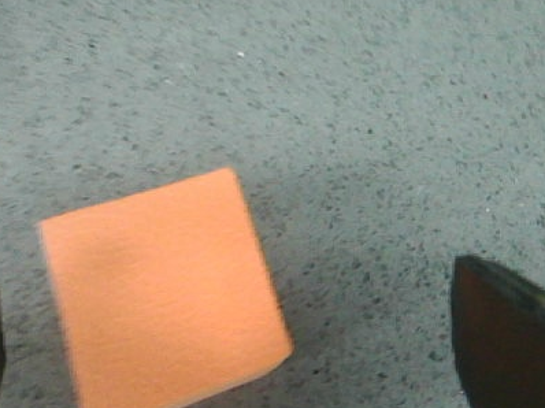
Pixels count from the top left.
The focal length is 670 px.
If the hand keeps moving straight where it points, how far until the fingertips are level with the orange cube seen at <171, 318>? Tell me briefly.
Answer:
Still 49mm.
Which way is the orange cube seen at <171, 318>, left or right of the gripper jaws? Tell me briefly.
Answer:
Left!
